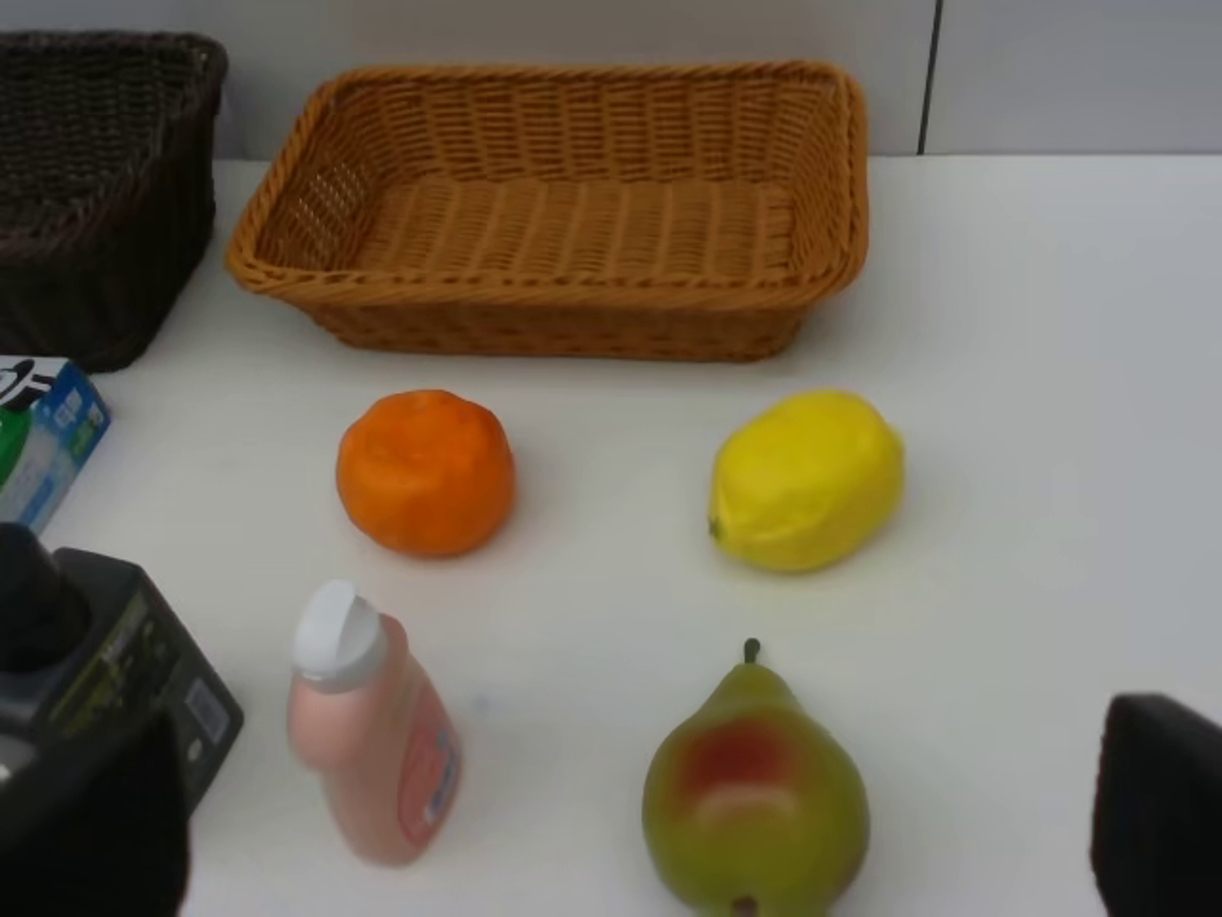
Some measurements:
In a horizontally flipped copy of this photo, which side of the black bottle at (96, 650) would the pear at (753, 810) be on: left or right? left
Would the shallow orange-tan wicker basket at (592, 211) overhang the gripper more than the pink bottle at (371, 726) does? yes
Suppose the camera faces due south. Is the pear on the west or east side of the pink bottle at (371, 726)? west
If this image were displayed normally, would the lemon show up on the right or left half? right
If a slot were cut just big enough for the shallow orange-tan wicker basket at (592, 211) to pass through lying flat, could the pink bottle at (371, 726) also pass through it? yes
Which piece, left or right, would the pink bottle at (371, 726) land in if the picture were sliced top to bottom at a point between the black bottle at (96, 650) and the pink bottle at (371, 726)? right
